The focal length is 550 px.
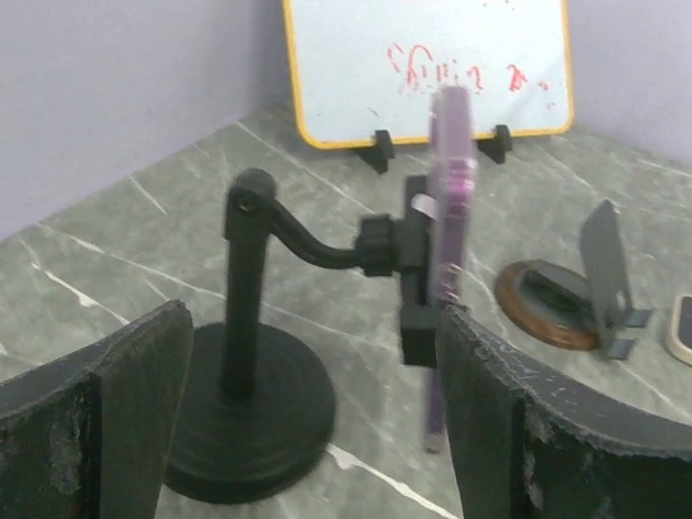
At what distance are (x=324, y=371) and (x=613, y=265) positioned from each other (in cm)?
22.6

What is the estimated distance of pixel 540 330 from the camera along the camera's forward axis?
0.398 m

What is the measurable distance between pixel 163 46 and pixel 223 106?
0.105 meters

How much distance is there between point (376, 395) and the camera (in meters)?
0.337

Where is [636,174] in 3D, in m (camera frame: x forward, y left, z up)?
(0.646, -0.340, 0.100)

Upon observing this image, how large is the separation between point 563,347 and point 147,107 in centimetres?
39.1

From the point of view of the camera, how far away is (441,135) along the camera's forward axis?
16.7cm

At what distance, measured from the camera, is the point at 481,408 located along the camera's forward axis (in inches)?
4.15

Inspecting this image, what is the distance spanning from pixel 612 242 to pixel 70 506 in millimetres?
396

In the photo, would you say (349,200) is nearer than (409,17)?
Yes

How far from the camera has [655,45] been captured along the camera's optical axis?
0.690m

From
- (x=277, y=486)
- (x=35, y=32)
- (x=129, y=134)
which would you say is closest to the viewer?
(x=277, y=486)

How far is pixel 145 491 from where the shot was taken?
0.374 ft

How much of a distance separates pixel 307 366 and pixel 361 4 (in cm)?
37.6

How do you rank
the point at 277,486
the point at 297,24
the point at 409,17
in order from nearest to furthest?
the point at 277,486 → the point at 297,24 → the point at 409,17

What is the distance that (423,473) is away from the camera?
11.87 inches

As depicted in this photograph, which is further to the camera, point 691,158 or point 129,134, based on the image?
point 691,158

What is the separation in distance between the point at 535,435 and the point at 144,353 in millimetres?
76

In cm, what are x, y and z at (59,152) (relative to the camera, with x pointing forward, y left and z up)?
(41.0, 21.8, 8.1)

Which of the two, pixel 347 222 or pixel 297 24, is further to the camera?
pixel 297 24

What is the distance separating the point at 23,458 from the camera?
0.227ft

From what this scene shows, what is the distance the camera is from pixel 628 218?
1.837 feet

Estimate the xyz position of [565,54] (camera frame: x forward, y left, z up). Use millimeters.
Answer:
(641, -256, 240)
